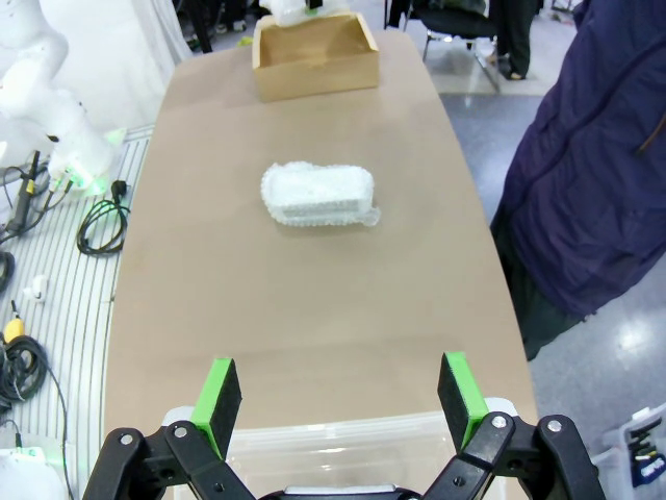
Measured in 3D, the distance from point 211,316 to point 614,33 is 66.6 cm.
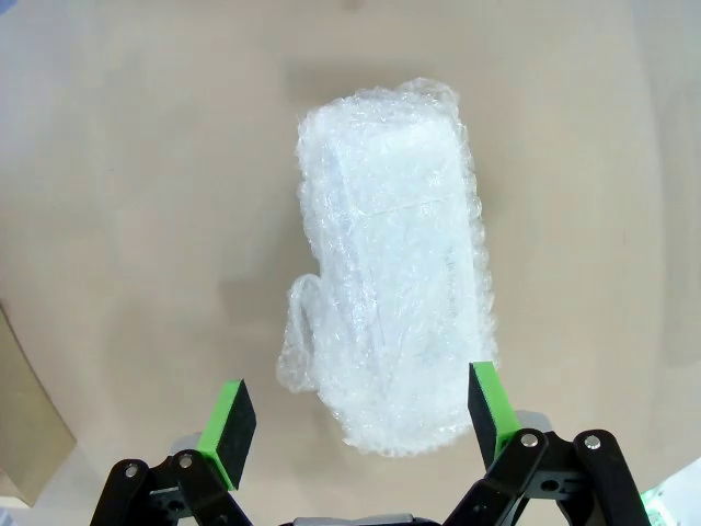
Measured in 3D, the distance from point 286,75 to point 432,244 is 12.8 cm.
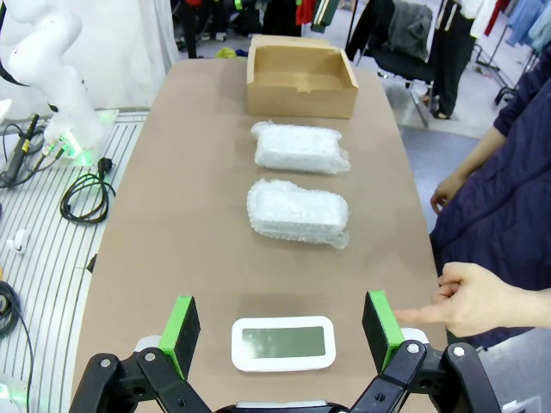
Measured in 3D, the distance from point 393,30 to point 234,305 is 226.3 cm.
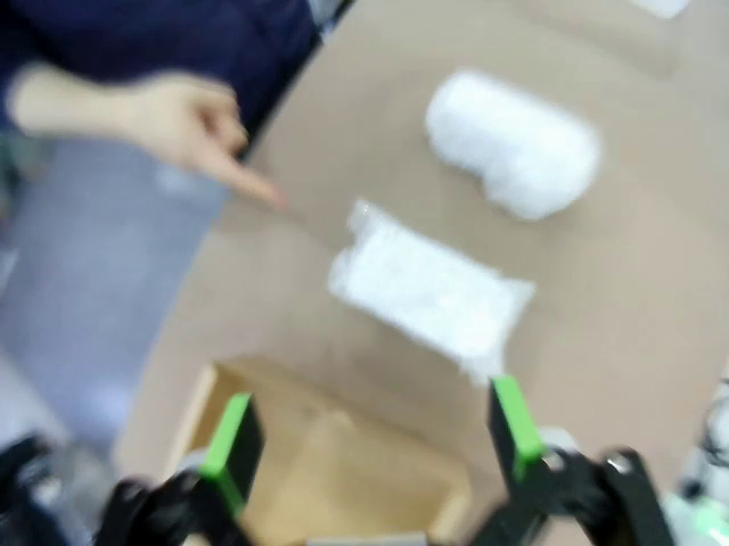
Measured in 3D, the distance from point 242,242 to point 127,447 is 30.5 cm.
